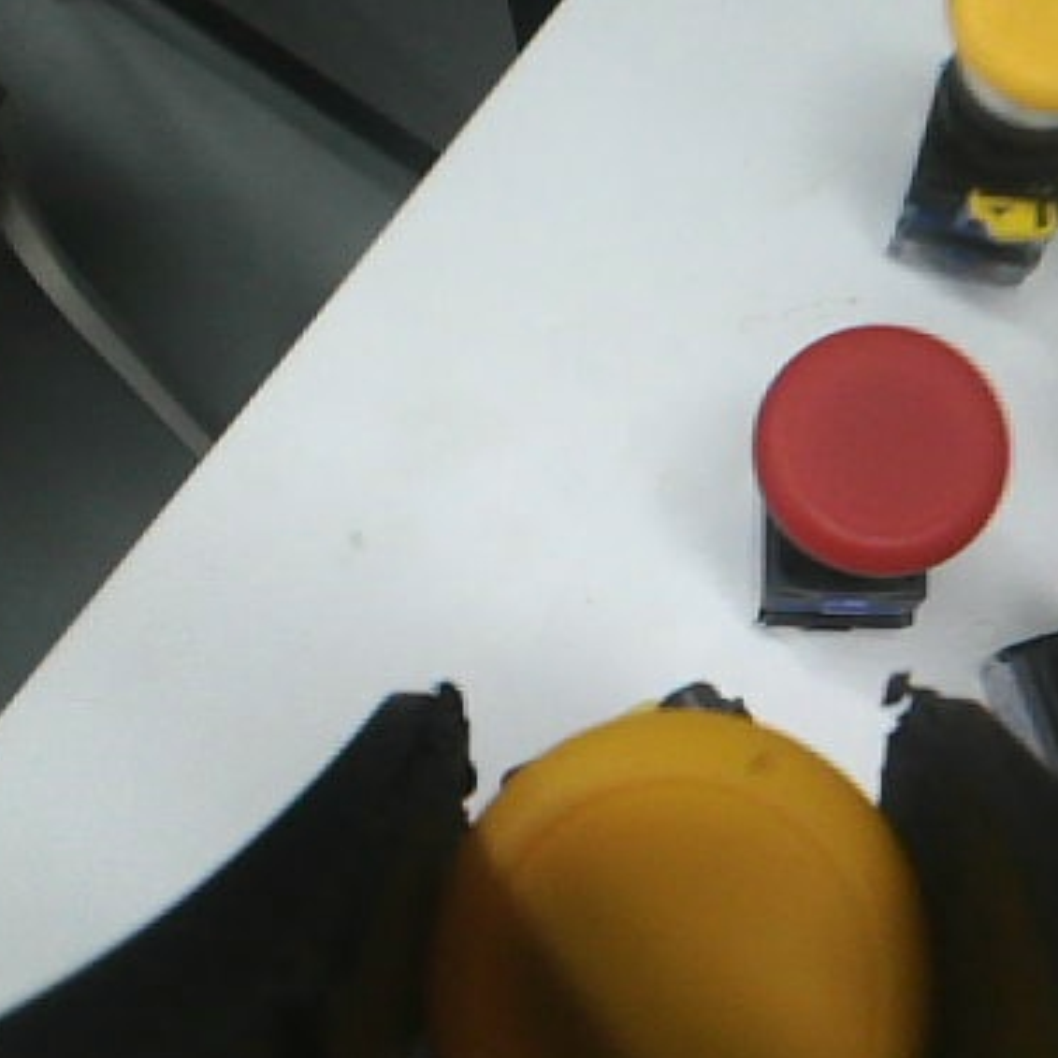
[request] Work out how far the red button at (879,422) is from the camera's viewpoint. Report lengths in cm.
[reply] 20.3 cm
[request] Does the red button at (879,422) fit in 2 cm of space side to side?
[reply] Nope
